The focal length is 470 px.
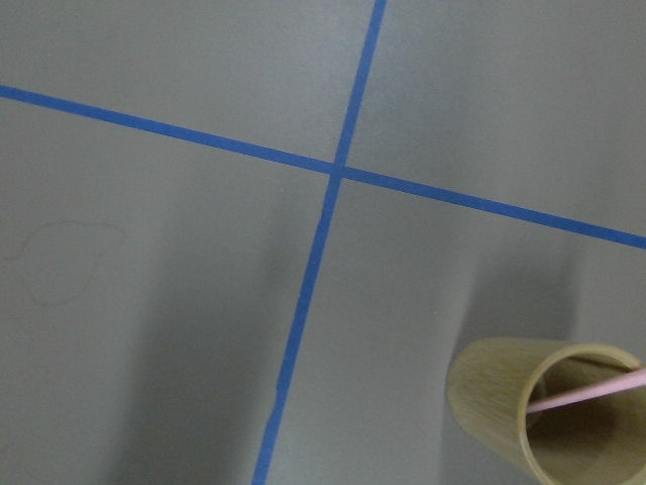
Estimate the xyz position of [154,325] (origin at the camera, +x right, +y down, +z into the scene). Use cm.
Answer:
(-13.3, 6.6, 36.6)

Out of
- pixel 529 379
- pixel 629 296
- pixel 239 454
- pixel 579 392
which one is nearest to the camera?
pixel 529 379

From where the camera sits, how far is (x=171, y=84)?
0.398 m

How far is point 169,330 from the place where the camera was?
0.366 m

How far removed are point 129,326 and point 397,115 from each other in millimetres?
278

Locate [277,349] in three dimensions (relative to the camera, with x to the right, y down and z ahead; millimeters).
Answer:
(-37, 85, 366)

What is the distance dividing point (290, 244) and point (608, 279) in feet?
0.858

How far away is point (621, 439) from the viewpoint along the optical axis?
10.92 inches

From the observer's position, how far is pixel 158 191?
383mm

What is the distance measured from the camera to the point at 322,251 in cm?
37.9

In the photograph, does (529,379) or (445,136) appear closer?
(529,379)

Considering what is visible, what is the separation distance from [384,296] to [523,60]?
24.2 centimetres

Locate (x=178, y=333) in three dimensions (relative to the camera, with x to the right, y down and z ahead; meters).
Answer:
(-0.114, 0.073, 0.365)

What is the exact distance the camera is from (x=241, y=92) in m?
0.398

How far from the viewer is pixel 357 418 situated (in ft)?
1.178

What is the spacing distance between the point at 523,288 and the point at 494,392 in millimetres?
133

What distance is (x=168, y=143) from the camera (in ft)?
1.278

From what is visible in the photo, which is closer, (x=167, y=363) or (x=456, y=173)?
(x=167, y=363)

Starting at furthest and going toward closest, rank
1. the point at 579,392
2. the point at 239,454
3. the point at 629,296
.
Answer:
the point at 629,296
the point at 239,454
the point at 579,392

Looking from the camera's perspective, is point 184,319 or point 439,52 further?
point 439,52

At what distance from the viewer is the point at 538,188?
39.2cm

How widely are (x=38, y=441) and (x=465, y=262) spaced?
0.358m

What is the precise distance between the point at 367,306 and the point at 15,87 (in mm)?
349
